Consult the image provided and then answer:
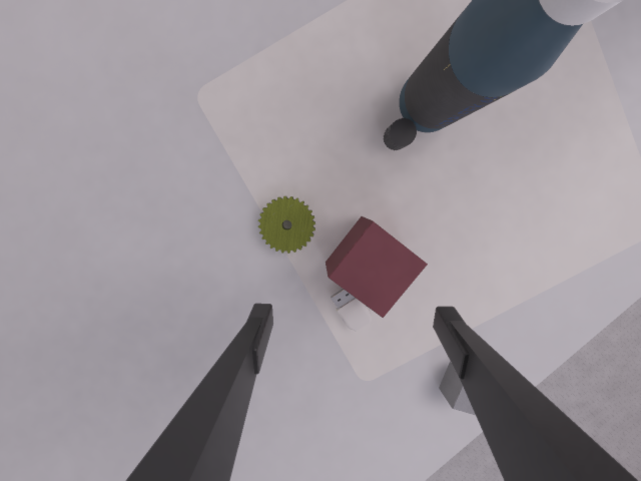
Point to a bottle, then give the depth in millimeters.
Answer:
[491,56], 134 millimeters

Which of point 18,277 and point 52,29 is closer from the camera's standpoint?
point 52,29

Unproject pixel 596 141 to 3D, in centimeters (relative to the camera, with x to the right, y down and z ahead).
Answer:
(23.7, -8.5, 25.4)

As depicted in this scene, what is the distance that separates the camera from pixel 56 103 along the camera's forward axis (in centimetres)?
24.0

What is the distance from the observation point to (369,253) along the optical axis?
0.211 metres

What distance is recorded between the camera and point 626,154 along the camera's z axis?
0.840 ft

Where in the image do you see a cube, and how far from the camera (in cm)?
(374, 266), 21.2 cm

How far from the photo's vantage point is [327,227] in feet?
0.851

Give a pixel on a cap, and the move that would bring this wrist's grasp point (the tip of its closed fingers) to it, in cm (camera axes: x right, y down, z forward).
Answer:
[400,134], offset (4.4, -12.2, 7.0)

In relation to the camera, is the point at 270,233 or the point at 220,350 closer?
the point at 270,233

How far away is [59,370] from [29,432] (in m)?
0.074

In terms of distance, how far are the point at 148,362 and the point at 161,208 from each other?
144 millimetres

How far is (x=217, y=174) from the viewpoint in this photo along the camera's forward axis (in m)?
0.251

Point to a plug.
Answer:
(351, 310)

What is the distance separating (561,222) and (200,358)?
0.351 metres

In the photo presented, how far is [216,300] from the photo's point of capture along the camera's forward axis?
0.878 ft

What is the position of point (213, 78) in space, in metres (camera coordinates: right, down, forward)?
(-0.087, -0.131, 0.240)

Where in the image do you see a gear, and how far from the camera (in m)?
(277, 229), 0.248 m

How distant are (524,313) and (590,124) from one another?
173mm

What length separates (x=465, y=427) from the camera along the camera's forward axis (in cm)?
29.3

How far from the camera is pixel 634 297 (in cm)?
27.7
